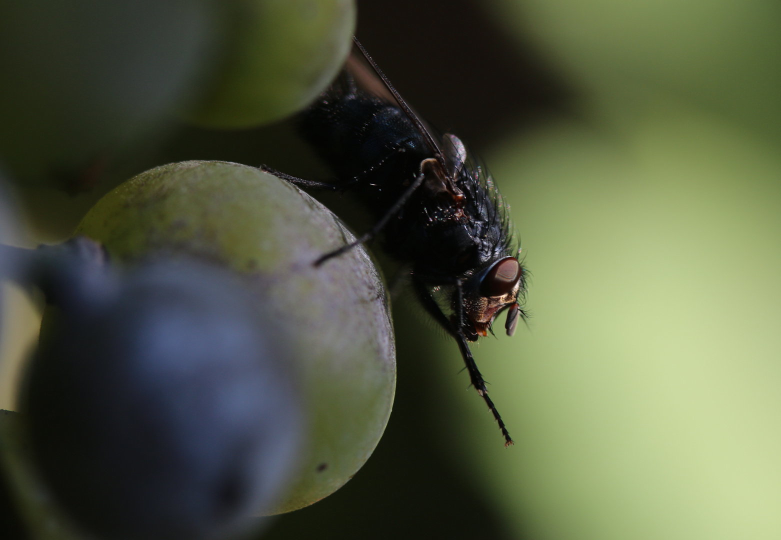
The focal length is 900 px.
Tell me the distance between the camera and the unripe green fruit @ (x=286, y=283). Answer in a sentence. The camera sees the unripe green fruit @ (x=286, y=283) at a depth of 1.1 in.
